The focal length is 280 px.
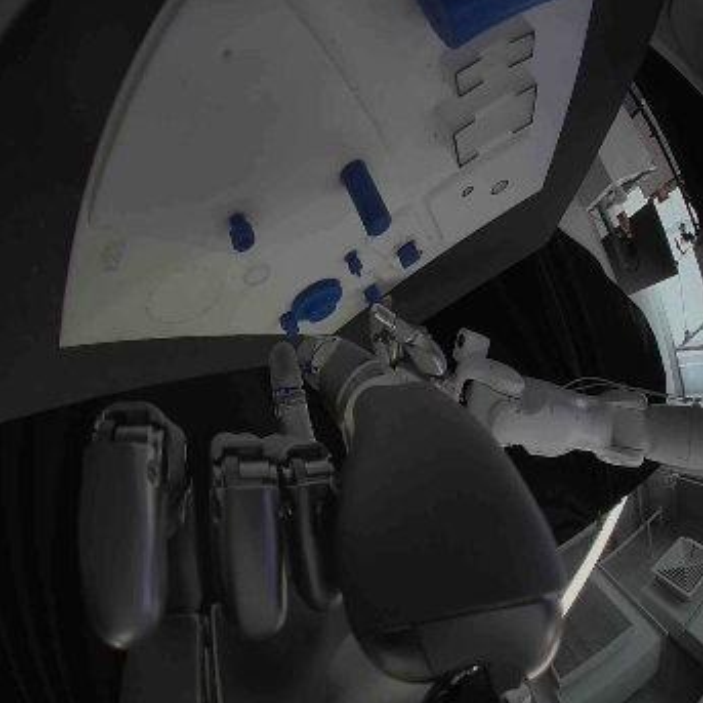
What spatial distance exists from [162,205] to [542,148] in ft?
1.102

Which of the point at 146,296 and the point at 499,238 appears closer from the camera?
the point at 146,296

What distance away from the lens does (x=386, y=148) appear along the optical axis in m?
0.161

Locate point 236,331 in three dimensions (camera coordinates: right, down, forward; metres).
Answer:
(-0.124, -0.020, 0.287)

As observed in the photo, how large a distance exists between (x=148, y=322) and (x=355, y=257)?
0.644 ft

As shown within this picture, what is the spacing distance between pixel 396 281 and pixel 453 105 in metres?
0.267

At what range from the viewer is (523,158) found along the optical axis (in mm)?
236

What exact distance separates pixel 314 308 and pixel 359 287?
82mm

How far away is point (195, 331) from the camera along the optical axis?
24.0cm

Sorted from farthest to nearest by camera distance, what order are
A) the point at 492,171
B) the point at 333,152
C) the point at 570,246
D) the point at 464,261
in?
the point at 570,246
the point at 464,261
the point at 492,171
the point at 333,152

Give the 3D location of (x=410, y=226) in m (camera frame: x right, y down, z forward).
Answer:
(0.062, -0.106, 0.281)

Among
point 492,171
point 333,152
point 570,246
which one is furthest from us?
point 570,246

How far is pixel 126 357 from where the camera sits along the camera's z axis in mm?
202

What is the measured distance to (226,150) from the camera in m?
0.111

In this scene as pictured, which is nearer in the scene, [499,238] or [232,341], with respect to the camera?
[232,341]

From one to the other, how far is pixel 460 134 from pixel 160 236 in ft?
0.605

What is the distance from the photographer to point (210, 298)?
0.213 metres

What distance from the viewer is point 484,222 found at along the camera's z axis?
0.353 meters

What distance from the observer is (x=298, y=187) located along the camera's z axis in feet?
0.512

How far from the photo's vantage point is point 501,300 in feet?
3.915

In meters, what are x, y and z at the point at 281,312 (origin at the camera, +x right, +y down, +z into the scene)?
(-0.078, -0.036, 0.307)

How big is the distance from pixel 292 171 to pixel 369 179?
4.6 centimetres

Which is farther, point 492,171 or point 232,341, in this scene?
point 232,341
